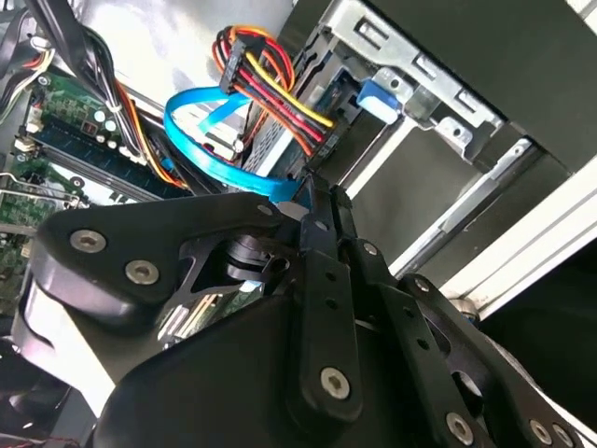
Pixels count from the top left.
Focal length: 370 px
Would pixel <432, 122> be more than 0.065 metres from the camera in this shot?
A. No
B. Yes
B. Yes
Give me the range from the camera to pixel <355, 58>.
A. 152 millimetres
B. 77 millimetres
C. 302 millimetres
A. 152 millimetres
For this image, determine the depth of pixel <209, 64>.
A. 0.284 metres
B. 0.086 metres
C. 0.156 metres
A. 0.284 metres
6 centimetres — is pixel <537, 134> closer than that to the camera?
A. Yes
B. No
B. No
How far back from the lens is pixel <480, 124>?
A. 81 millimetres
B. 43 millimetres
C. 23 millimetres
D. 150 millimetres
D. 150 millimetres
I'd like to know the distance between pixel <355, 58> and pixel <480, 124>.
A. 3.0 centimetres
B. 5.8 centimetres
B. 5.8 centimetres
